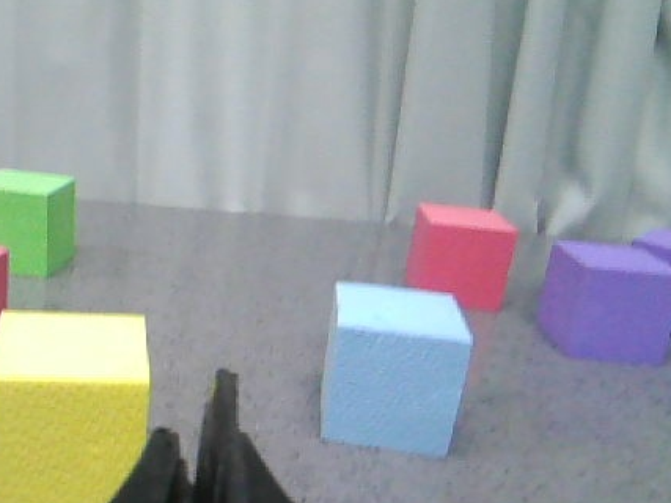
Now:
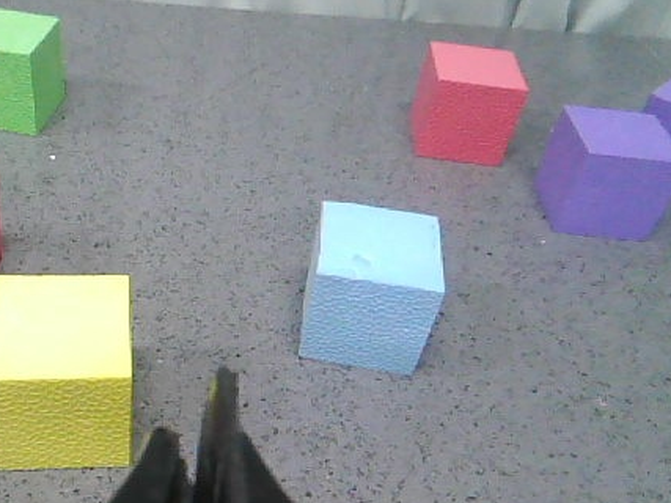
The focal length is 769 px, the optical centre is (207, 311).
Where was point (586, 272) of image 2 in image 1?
[608, 387]
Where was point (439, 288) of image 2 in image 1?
[465, 340]
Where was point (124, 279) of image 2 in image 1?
[140, 324]
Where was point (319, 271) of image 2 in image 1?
[339, 327]
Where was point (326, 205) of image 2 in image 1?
[339, 289]
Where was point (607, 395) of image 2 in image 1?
[660, 480]
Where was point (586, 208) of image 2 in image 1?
[595, 330]
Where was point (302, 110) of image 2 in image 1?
[302, 271]
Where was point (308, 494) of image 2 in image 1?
out of view
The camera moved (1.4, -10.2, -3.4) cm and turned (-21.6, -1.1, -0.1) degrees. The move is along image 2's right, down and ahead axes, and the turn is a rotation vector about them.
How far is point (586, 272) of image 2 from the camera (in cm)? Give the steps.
In image 1: (608, 387)
Lens distortion: small
With the camera's turn undone = (608, 387) rotated by (21.6, 1.1, 0.1) degrees = (642, 91)
Disparity in y = 91 − 272 = -181 px
Pixels from centre = 91 − 311 = -220 px
Depth = (focal length × move down − pixels from centre × move ahead) / disparity = (769 × (-10.2) − (-220) × (-3.4)) / (-181) = (-7843.8 − 748) / (-181) = -8591.8 / (-181) = 47.5 cm
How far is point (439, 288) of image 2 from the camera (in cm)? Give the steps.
In image 1: (465, 340)
Lens distortion: small
With the camera's turn undone = (465, 340) rotated by (21.6, 1.1, 0.1) degrees = (498, 39)
Disparity in y = 39 − 288 = -249 px
Pixels from centre = 39 − 311 = -272 px
Depth = (focal length × move down − pixels from centre × move ahead) / disparity = (769 × (-10.2) − (-272) × (-3.4)) / (-249) = (-7843.8 − 924.8) / (-249) = -8768.6 / (-249) = 35.2 cm
